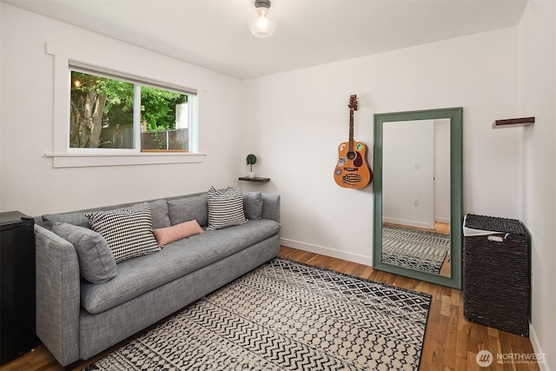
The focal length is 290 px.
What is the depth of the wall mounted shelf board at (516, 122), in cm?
203.6
